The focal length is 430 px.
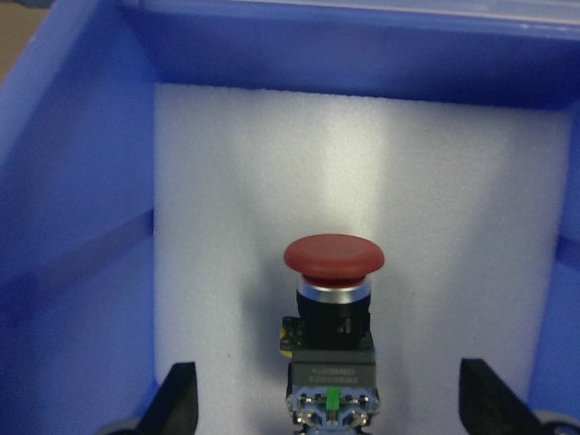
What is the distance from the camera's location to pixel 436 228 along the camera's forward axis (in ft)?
0.611

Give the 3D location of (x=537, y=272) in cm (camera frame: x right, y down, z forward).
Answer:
(10.8, 2.4, 18.7)

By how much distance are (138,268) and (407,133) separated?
123 mm

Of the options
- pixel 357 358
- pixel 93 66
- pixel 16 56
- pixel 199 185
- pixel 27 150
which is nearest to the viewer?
pixel 27 150

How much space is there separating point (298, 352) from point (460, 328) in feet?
0.261

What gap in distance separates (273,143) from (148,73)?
0.055 m

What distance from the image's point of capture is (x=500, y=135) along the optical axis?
17.8 centimetres

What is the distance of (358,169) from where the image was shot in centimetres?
18.3

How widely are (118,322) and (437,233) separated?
5.26 inches

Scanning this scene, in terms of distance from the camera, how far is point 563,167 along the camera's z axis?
179mm

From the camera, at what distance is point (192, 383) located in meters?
0.142

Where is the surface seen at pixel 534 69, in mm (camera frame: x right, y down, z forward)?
(87, -53, 152)

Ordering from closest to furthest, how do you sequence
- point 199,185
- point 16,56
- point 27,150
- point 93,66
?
point 27,150, point 93,66, point 199,185, point 16,56

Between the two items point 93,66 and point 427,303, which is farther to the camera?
point 427,303

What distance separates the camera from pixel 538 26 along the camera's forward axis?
0.133 meters

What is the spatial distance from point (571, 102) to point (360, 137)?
85mm

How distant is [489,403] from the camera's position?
0.123 metres

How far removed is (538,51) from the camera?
0.469ft

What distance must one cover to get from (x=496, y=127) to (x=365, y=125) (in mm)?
54

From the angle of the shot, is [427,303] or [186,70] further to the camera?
[427,303]

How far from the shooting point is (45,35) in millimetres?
116

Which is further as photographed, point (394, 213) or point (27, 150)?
point (394, 213)

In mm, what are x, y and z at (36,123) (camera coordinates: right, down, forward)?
(-60, -22, 102)
